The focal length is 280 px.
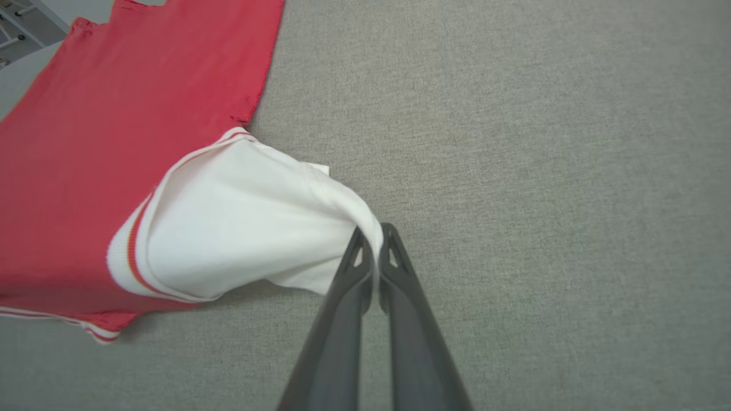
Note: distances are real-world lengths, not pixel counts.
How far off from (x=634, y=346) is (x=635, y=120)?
0.129 meters

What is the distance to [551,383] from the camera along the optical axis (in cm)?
12.8

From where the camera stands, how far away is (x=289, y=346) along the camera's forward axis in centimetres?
15.4

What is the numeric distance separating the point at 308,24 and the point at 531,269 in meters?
0.261

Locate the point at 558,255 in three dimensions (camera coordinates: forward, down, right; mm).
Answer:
(146, 27, 102)

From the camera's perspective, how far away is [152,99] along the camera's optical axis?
23.9cm

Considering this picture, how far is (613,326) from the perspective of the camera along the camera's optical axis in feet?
0.430

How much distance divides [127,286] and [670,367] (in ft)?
0.877

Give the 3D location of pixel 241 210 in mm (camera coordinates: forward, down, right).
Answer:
(134, 3, -59)

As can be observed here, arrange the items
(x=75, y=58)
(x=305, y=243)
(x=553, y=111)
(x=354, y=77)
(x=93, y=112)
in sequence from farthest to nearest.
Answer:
(x=75, y=58) > (x=93, y=112) > (x=354, y=77) > (x=553, y=111) > (x=305, y=243)

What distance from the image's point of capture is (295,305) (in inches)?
6.31

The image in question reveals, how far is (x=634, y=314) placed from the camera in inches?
5.18

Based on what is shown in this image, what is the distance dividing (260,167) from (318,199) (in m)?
0.038

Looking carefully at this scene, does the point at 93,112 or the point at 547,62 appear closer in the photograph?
the point at 547,62

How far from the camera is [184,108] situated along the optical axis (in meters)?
0.227

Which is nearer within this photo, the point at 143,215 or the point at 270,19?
the point at 143,215

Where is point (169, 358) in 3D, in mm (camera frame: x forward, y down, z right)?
(166, 93, -119)

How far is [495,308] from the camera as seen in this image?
0.468 feet

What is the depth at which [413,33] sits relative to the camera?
8.67 inches

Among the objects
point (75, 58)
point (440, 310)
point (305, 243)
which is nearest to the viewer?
point (305, 243)

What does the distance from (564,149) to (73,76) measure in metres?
0.454

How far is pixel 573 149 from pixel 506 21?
0.119 meters

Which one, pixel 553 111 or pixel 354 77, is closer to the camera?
pixel 553 111
